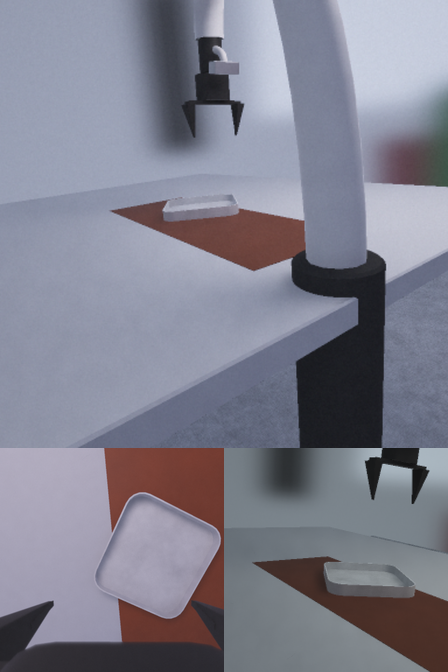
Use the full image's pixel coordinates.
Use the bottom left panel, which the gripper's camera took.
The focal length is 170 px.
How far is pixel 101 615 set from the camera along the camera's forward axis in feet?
0.938

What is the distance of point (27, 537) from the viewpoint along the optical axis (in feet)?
0.873

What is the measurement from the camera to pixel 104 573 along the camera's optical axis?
0.269 metres

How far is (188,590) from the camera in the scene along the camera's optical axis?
0.264 m

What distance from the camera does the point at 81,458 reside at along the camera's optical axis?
0.244 meters

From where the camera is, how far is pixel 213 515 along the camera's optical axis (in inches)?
9.91

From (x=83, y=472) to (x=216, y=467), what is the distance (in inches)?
7.65

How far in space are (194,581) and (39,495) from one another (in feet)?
0.889

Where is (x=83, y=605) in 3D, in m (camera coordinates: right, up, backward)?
(-0.047, -0.077, -0.284)

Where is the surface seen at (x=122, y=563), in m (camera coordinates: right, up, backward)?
(0.016, -0.005, -0.265)

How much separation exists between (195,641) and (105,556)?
0.219 metres

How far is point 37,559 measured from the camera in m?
0.272

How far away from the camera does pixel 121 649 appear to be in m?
0.041

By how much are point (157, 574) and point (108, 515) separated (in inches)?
4.76
